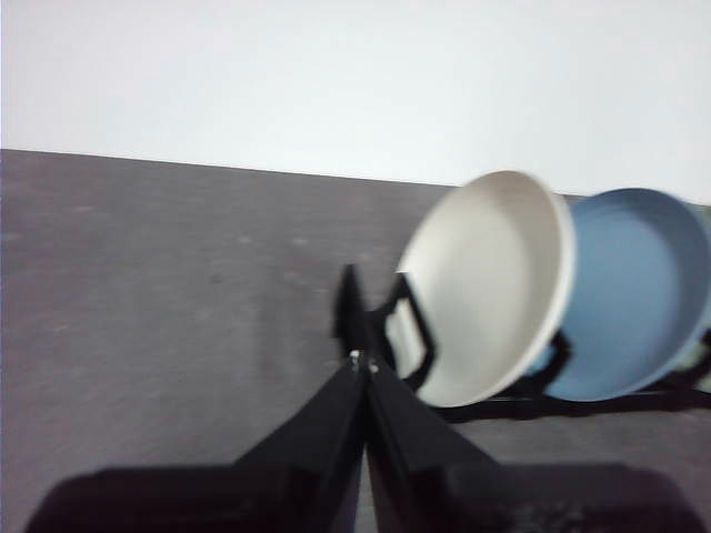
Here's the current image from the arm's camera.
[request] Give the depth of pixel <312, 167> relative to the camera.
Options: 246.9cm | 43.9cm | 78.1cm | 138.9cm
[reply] 78.1cm
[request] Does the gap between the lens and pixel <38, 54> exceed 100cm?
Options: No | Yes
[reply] No
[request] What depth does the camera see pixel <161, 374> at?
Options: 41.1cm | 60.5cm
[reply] 41.1cm
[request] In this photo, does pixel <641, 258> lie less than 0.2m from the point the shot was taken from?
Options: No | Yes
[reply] No
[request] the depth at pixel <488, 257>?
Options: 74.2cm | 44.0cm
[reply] 44.0cm
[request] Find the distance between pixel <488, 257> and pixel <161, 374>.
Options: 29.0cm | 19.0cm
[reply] 29.0cm
